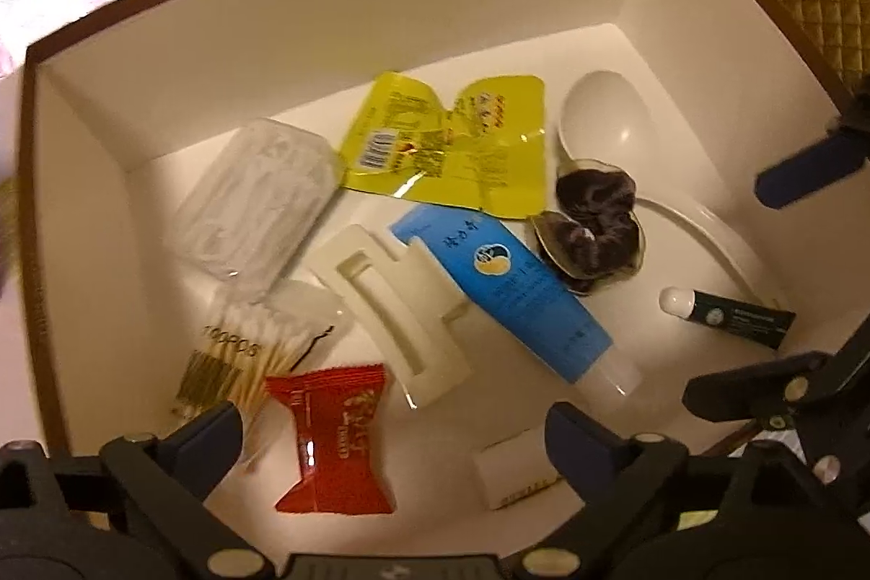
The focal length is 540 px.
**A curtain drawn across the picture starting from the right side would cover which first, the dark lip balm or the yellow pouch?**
the dark lip balm

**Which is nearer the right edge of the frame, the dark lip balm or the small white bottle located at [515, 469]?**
the dark lip balm

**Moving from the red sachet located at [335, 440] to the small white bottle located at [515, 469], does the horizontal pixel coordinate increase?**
yes

